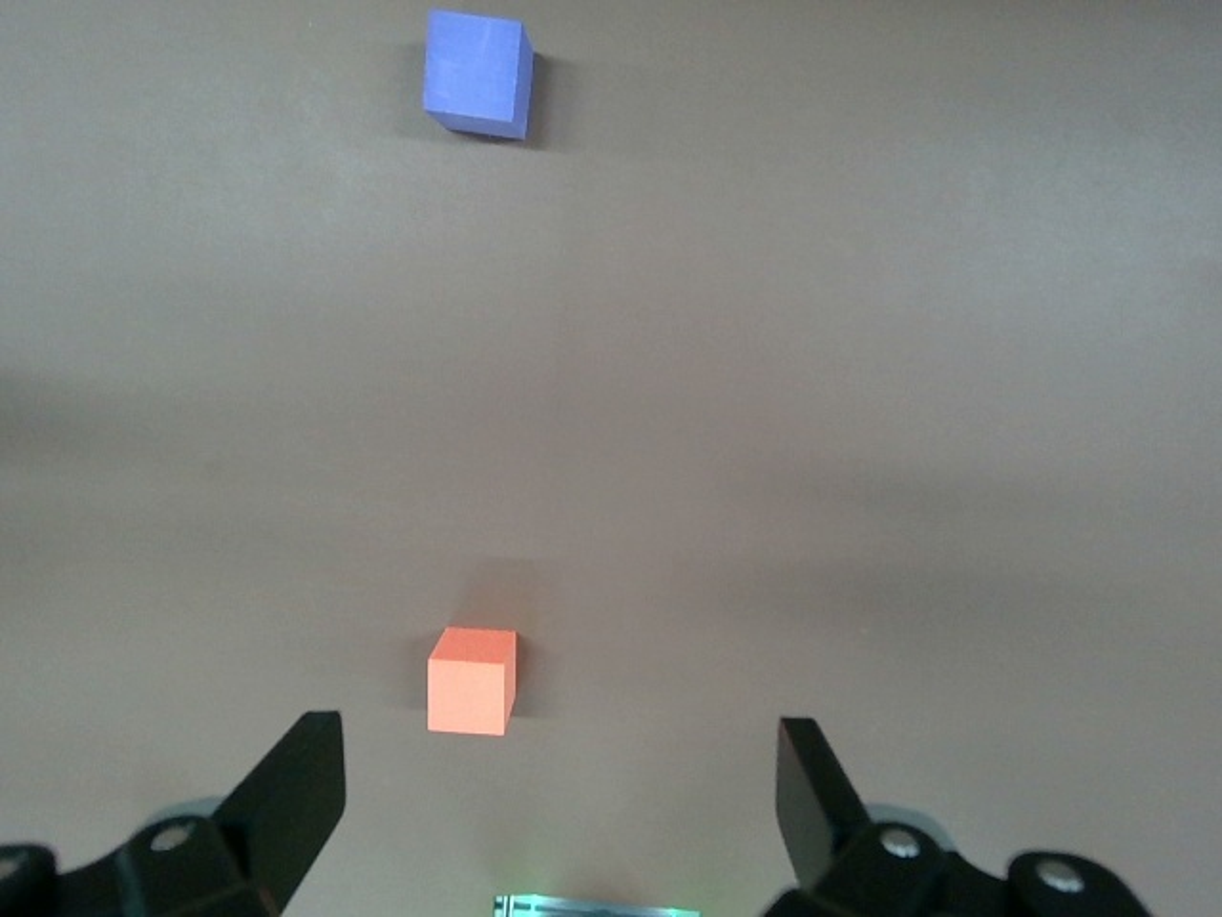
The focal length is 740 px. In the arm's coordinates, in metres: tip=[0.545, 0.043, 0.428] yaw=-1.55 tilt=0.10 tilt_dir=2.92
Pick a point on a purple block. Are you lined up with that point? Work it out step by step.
Purple block: pixel (474, 73)
Spot straight below the gripper: (609, 423)
Error right in the image ≈ -0.081 m
Error up in the image ≈ 0.241 m
Image right, in the arm's axes = (cos(yaw), sin(yaw)) = (cos(-1.55), sin(-1.55)) = (0.021, -1.000)
Image up, in the arm's axes = (-sin(yaw), cos(yaw)) = (1.000, 0.021)
Move = error right × image right + error up × image up = -0.081 × (0.021, -1.000) + 0.241 × (1.000, 0.021) = (0.239, 0.086) m
Goal = tip + move = (0.545, 0.043) + (0.239, 0.086) = (0.784, 0.129) m
Distance to move = √(0.239² + 0.086²) = 0.254 m
Lined up (within 0.02 m)? 0.254 ≥ 0.02, so no
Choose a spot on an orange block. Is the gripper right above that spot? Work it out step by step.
Orange block: pixel (472, 681)
Spot straight below the gripper: (609, 423)
Error right in the image ≈ -0.108 m
Error up in the image ≈ -0.194 m
Image right, in the arm's axes = (cos(yaw), sin(yaw)) = (cos(-1.55), sin(-1.55)) = (0.021, -1.000)
Image up, in the arm's axes = (-sin(yaw), cos(yaw)) = (1.000, 0.021)
Move = error right × image right + error up × image up = -0.108 × (0.021, -1.000) + (-0.194) × (1.000, 0.021) = (-0.196, 0.104) m
Goal = tip + move = (0.545, 0.043) + (-0.196, 0.104) = (0.349, 0.147) m
Distance to move = √((-0.196)² + 0.104²) = 0.222 m
Lined up (within 0.02 m)? 0.222 ≥ 0.02, so no
